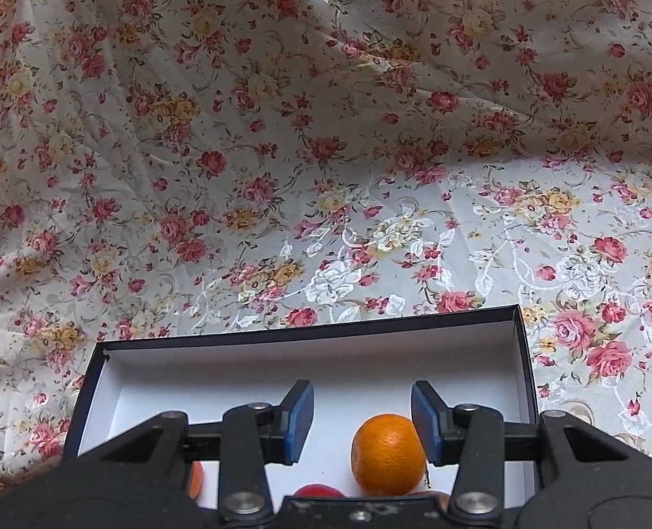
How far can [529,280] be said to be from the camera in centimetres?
24.3

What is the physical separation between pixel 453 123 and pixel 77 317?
0.421 m

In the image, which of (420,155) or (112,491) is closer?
(112,491)

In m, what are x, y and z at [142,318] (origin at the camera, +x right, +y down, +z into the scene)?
(-0.187, 0.052, 0.370)

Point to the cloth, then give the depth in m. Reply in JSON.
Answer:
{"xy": [353, 157], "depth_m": 0.378}

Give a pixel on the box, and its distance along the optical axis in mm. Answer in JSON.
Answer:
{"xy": [525, 369], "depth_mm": 168}

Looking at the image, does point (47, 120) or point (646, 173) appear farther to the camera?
point (47, 120)

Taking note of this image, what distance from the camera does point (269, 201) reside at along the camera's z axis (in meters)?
0.384

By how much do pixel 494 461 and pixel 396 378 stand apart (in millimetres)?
170

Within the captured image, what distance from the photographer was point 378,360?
0.771ft

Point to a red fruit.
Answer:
(318, 491)

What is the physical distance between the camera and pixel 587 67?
256 mm

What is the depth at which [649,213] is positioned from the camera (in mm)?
234

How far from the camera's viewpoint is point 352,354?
0.777 feet

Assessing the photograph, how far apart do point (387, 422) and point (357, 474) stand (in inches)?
1.18

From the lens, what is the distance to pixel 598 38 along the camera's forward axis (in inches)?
9.30

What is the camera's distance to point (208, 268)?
1.262ft

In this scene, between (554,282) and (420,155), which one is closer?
(554,282)

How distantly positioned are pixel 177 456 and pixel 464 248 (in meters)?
0.254

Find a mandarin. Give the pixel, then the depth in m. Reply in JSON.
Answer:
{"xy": [387, 454], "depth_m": 0.165}

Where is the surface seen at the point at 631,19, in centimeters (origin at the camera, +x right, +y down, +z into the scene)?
(24.9, -21.9, 21.1)
